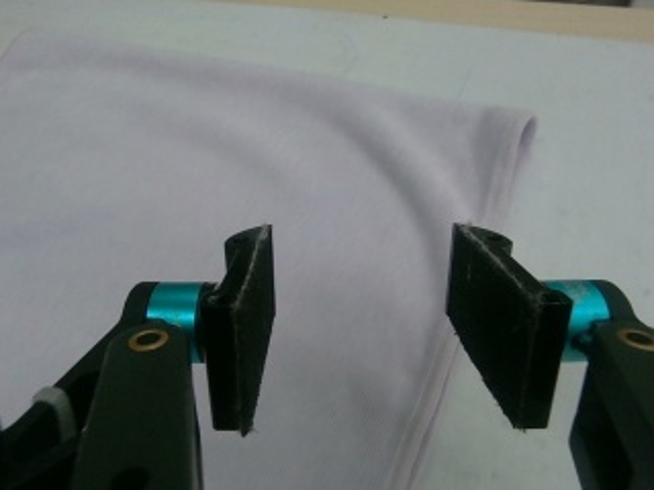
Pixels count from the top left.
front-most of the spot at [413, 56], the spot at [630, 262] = spot at [630, 262]
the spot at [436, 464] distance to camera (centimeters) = 14
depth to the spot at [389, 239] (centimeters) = 20
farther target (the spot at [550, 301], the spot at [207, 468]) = spot at [207, 468]
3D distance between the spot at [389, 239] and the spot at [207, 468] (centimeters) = 11
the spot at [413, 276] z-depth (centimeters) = 18
